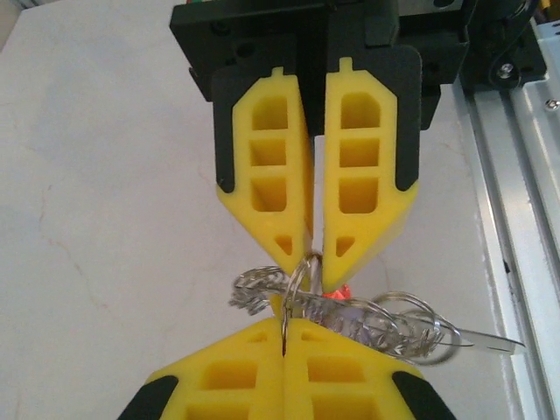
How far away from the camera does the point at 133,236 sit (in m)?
0.363

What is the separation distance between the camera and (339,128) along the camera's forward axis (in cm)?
9.6

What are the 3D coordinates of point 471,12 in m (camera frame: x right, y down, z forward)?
(0.062, -0.064, 0.111)

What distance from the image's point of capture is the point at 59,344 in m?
0.333

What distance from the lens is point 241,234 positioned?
33.0 centimetres

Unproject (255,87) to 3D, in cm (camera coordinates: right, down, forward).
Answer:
(-0.7, -3.6, 10.3)

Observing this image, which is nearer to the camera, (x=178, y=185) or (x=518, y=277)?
(x=518, y=277)

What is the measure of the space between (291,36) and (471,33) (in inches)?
12.09

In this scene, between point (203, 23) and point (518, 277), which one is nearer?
point (203, 23)

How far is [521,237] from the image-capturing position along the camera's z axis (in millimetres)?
265

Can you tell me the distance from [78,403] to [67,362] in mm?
40

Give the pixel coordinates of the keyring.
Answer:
[295,289]

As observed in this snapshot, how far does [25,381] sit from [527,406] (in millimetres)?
419

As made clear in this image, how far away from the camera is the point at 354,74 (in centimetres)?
9.5

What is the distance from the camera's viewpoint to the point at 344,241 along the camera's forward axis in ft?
0.320

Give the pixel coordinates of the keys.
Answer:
[376,320]

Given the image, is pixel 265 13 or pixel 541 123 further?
pixel 541 123

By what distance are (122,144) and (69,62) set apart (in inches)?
8.96

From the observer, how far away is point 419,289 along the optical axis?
0.270 m
